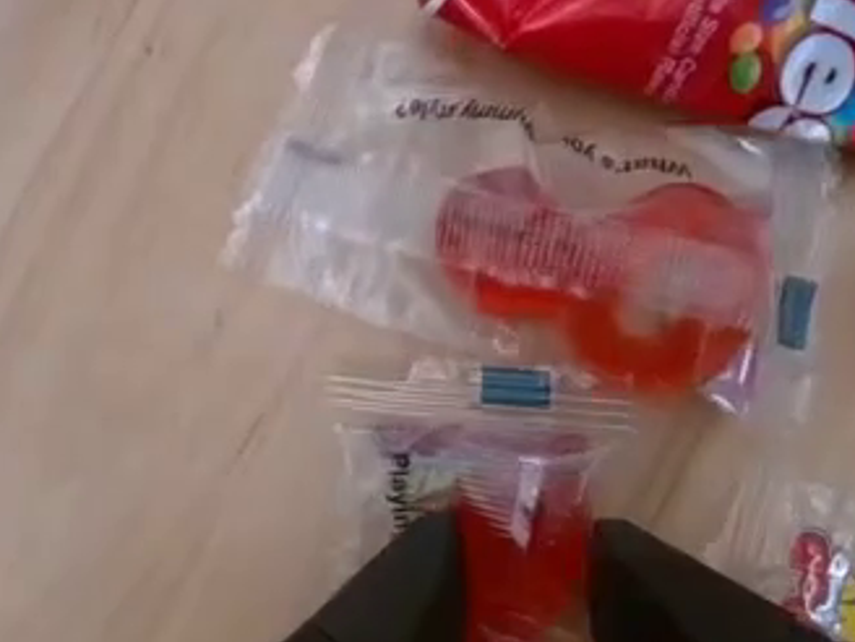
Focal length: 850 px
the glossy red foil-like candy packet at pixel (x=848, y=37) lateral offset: 34 millimetres right
